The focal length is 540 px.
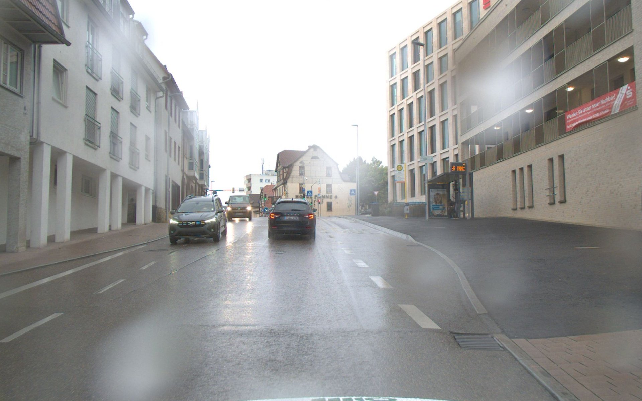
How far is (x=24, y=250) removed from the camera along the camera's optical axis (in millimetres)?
15935

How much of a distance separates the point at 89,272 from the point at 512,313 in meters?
8.78

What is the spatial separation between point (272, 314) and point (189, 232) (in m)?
13.0

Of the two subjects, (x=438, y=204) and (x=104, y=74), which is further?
(x=438, y=204)

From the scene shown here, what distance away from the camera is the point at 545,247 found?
15367mm

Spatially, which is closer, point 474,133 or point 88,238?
point 88,238

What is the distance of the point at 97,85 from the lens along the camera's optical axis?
72.9 feet

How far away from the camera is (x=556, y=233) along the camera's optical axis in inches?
796

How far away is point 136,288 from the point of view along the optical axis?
946cm

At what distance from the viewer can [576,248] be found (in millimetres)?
14536

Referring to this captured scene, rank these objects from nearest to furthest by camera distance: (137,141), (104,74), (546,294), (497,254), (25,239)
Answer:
(546,294)
(497,254)
(25,239)
(104,74)
(137,141)

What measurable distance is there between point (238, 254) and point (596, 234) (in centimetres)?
1246

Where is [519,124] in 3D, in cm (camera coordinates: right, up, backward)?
(1089, 394, -3048)

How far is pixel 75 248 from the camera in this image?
17.3 meters

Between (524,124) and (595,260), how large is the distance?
923 inches

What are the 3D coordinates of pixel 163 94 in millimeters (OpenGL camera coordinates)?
(-10420, 6297, -34635)

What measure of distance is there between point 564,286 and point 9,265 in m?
12.5

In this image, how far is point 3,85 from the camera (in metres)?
14.9

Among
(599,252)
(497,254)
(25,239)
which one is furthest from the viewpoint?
(25,239)

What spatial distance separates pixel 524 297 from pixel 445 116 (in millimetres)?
48782

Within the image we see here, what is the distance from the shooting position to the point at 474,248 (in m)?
16.3

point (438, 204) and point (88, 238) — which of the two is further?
point (438, 204)

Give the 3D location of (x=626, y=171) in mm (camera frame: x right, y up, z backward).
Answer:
(11734, 940, -21106)
